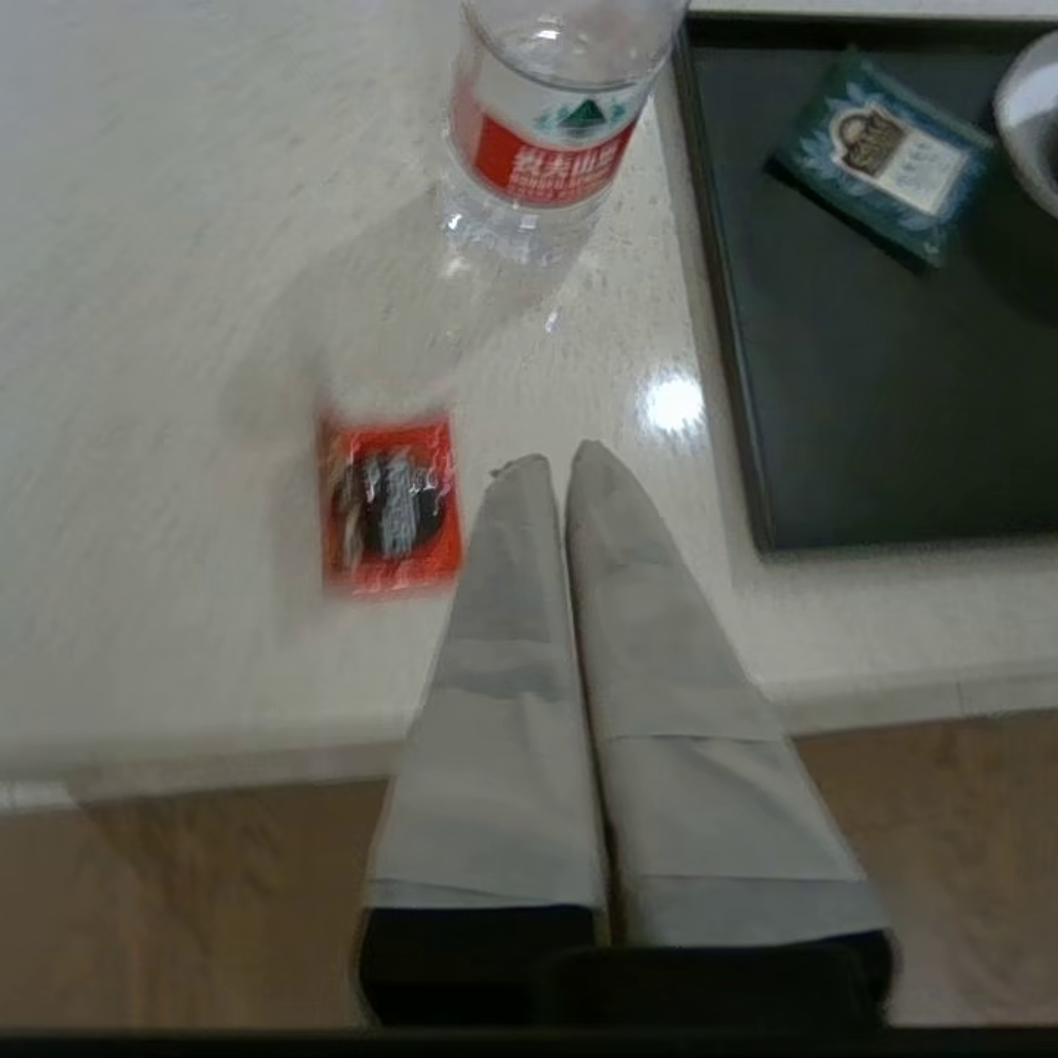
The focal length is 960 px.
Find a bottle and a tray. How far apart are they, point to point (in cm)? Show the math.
Bottle: at (559, 56), depth ~ 27.5 cm
Tray: at (1016, 391), depth ~ 40.7 cm
Gap across the image ~ 22.2 cm
Depth gap = 40.7 - 27.5 = 13.2 cm
Distance = sqrt(gap across the image**2 + depth gap**2) = sqrt(22.2**2 + 13.2**2) = 25.8 cm
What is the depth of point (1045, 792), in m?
1.189
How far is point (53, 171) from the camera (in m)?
0.385
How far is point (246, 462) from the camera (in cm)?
36.1
